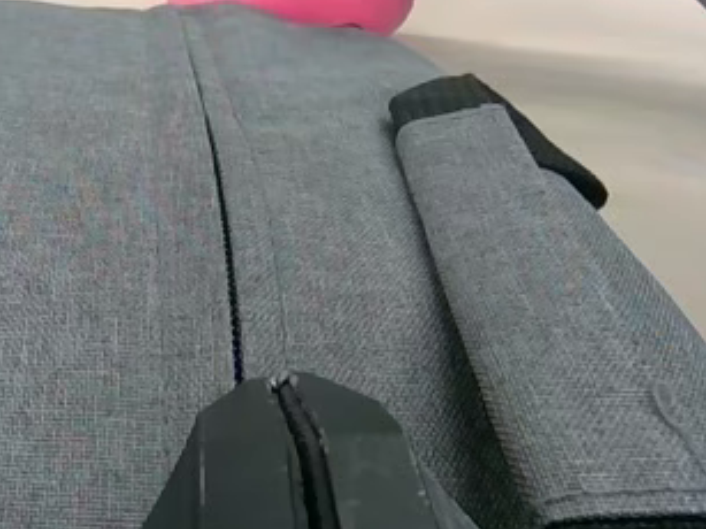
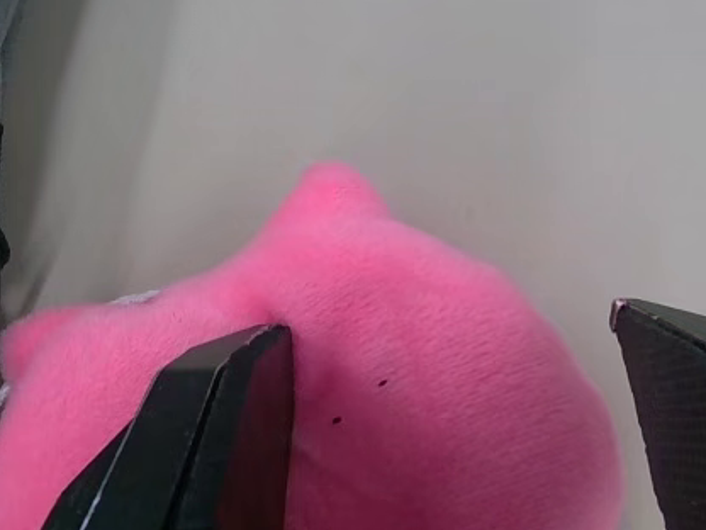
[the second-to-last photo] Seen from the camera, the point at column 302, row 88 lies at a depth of 19.4 centimeters.
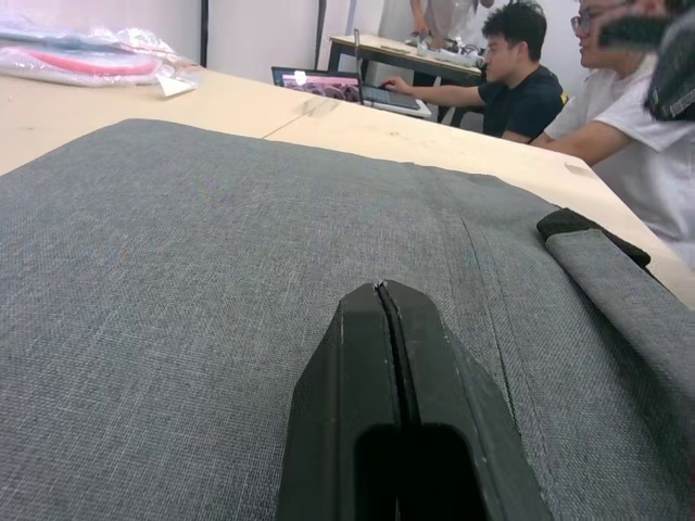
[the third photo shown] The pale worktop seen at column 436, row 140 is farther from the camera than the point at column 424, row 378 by 55.3 centimeters.
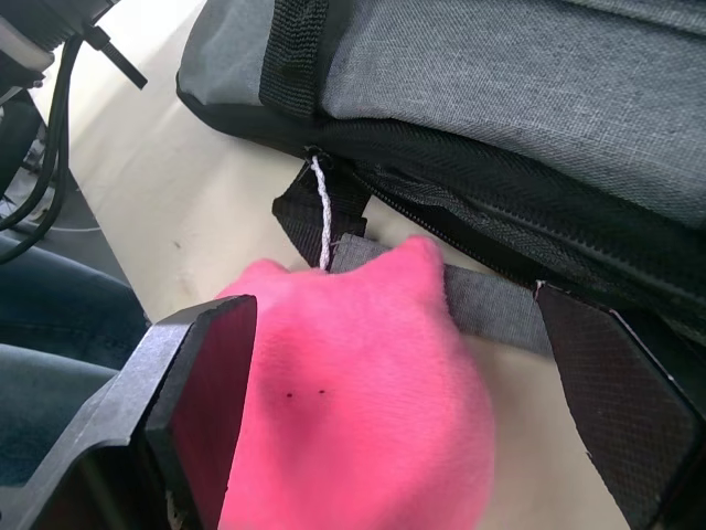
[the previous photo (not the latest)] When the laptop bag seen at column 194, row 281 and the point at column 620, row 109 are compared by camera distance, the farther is the point at column 620, row 109.
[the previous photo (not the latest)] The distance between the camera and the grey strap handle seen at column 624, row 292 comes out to 12.9 centimeters.
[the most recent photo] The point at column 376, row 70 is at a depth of 12.7 centimeters.
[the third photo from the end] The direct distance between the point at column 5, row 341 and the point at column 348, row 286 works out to 7.0 centimeters.
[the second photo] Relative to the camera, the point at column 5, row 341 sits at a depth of 12.8 centimeters.
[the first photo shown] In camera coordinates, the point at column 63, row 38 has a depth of 20.2 centimeters.
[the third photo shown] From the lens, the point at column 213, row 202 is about 17.0 centimeters away.
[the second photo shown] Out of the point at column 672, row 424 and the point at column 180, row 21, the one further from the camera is the point at column 180, row 21.
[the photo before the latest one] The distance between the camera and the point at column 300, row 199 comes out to 18.6 centimeters.
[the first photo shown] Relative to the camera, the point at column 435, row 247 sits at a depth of 14.0 centimeters.
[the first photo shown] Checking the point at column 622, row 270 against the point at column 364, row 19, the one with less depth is the point at column 622, row 270.
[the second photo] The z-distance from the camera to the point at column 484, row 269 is 10.7 centimeters.
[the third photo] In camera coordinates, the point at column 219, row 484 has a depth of 8.4 centimeters.
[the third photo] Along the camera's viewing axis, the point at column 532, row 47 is 114.1 centimeters out.
